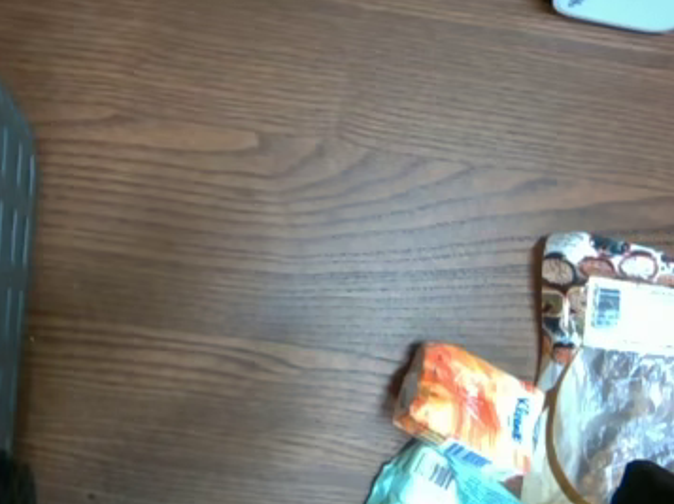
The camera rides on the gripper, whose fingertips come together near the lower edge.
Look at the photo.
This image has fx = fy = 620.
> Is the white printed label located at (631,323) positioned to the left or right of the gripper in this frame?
Right.
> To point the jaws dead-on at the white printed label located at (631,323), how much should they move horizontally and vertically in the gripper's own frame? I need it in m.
0.176 m right, then 0.106 m down.
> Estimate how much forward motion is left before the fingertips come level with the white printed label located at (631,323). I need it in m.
0.223 m.
